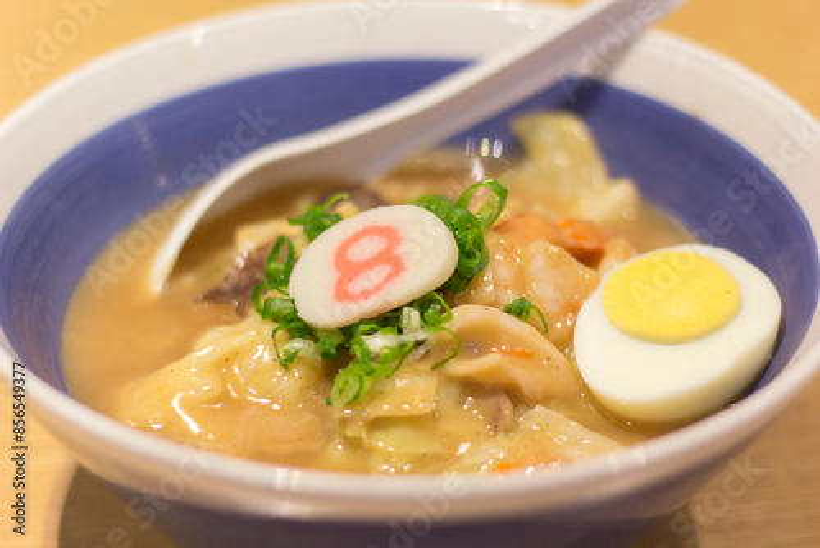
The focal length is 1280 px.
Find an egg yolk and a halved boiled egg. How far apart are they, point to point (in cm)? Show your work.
Egg yolk: pixel (671, 297), depth: about 30.9 cm
Halved boiled egg: pixel (676, 332), depth: about 30.2 cm
Offset across the image: about 0.8 cm
Depth offset = 30.9 - 30.2 = 0.7 cm
Total distance = sqrt(offset across the image^2 + depth offset^2) = sqrt(0.8^2 + 0.7^2) = 1.1 cm
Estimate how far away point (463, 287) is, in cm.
31.5
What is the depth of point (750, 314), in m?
0.304
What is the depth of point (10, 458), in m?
0.325
